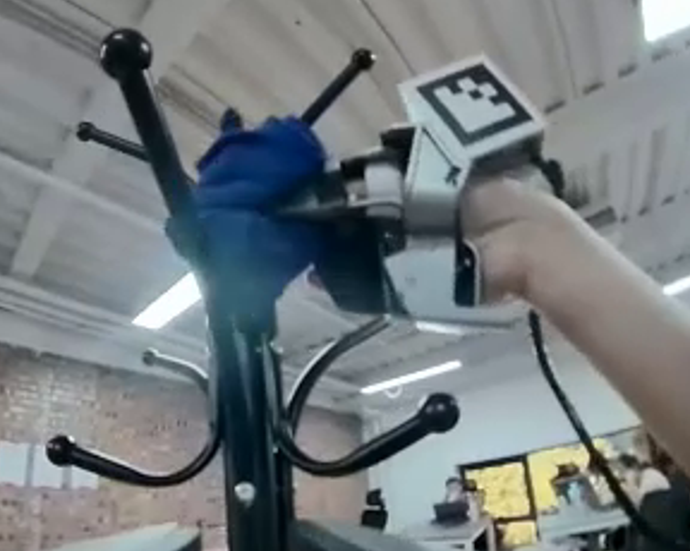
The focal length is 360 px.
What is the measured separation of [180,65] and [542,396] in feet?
15.318

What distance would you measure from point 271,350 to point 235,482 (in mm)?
81

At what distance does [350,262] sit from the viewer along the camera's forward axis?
0.236 m

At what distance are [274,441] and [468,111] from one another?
0.662 ft

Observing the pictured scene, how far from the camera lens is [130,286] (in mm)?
2353

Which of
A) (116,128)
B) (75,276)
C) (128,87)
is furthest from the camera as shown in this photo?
(75,276)

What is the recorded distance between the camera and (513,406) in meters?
4.223

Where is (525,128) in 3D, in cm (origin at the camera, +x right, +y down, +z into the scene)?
(9.4, -7.6, 18.7)

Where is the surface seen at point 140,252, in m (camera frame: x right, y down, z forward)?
(-1.289, -0.190, 2.090)

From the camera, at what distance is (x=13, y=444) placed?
138.2cm

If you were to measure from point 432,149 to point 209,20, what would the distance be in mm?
1412

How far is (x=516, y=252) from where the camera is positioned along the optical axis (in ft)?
0.643

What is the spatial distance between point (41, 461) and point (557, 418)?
5065 millimetres

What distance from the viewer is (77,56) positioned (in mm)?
1077

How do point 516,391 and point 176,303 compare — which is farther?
point 516,391

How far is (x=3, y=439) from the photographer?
4.411 feet

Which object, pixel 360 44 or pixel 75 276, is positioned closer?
pixel 360 44

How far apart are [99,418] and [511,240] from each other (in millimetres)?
2686

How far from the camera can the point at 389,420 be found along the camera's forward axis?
4.678 metres

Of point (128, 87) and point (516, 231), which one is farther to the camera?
point (516, 231)

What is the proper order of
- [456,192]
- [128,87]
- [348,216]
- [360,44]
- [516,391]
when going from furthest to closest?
[516,391] → [360,44] → [348,216] → [456,192] → [128,87]

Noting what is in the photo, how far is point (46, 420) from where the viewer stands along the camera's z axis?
5.381 feet

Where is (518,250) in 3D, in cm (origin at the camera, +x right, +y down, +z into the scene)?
(9.1, -1.5, 19.6)
